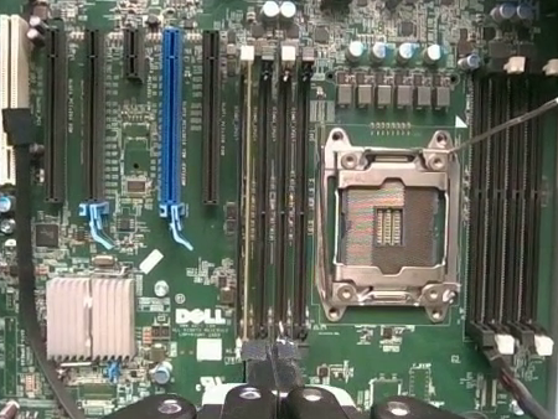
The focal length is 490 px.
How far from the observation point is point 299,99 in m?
0.260

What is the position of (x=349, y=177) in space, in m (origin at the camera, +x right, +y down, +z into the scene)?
(0.036, -0.017, 0.262)

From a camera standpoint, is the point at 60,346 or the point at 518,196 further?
the point at 518,196

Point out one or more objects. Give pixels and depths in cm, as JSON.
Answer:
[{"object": "CPU socket", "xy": [389, 213], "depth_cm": 26.8}]

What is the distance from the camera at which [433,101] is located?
0.266m

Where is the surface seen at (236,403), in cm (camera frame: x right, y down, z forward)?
(-1.0, 4.3, 10.9)

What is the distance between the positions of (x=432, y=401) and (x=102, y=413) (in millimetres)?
181

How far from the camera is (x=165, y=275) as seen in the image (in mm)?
261

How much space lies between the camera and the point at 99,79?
24.4cm

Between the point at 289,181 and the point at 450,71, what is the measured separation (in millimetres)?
106

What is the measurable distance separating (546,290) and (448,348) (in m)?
0.063

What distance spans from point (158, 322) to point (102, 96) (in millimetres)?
125

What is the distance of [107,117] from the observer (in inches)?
9.93

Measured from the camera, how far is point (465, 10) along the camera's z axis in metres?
0.268

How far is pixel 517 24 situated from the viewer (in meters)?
0.272

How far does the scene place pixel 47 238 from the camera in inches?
9.94

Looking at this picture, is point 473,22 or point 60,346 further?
point 473,22
